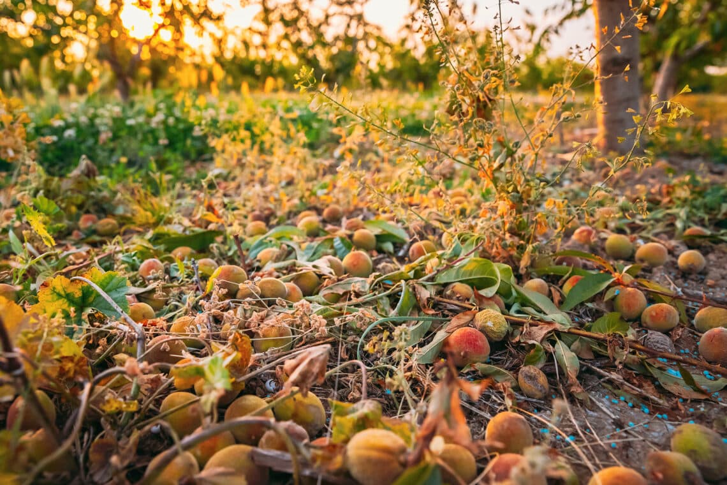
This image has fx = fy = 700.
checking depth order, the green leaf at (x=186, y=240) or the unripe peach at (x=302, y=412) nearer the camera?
The unripe peach

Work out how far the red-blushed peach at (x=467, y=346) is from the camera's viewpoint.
0.803 m

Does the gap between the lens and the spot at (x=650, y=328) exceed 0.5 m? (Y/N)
Y

